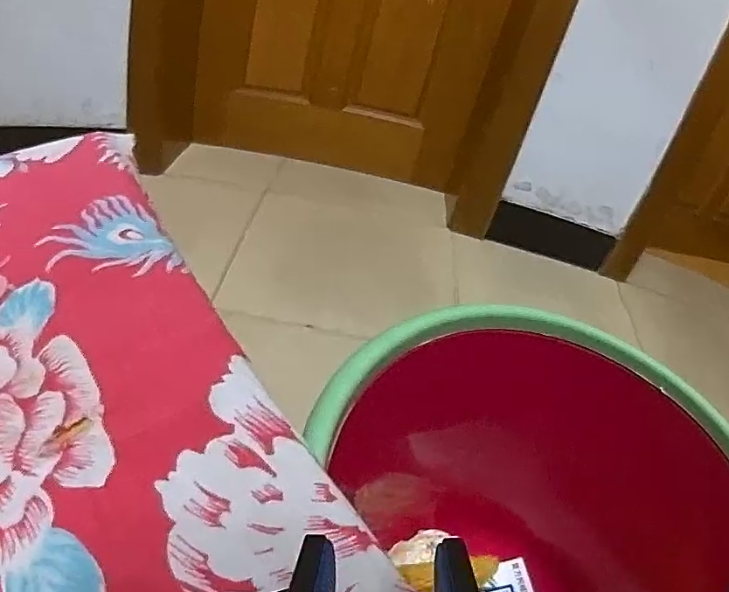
Prompt: If I'm looking through this camera, how far away is the surface at (229,80) (cm)? A rough figure will do. Say it as you would aloud.
Response: one hundred forty-two centimetres

Prompt: Which is closer: the surface at (174,373), the surface at (498,196)?
Response: the surface at (174,373)

Prompt: Is the surface at (549,378) further away from the camera than the surface at (397,114)? Reply YES or NO.
Response: NO

Prompt: i need the depth for the surface at (298,206)
In cm, please. A rough figure will do. Say it as you would aloud.
Response: one hundred thirty-six centimetres

Prompt: Guess how far the surface at (205,71) is from the lens. In cm, please. A rough figure will do. Say it as you would aloud.
Response: one hundred forty centimetres

Prompt: Based on this photo, what's the distance between the surface at (397,114) and the surface at (174,373) (cm)? A rough figure will do. Say it as you would aloud.
Response: one hundred thirty-nine centimetres

Prompt: Calculate the distance from the surface at (229,80) to the surface at (298,206). In cm, please. A rough figure will do. Say it as you would aloud.
Response: forty-five centimetres

